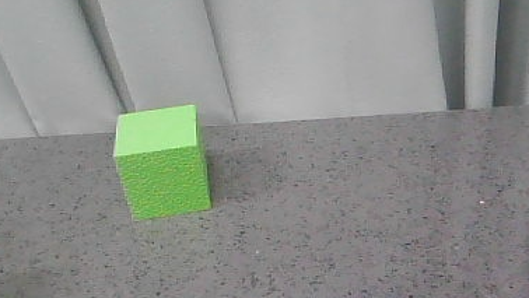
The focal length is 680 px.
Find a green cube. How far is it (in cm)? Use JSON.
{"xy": [160, 158], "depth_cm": 49.9}
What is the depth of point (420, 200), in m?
0.526
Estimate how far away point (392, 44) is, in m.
0.592
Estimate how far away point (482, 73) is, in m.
0.619
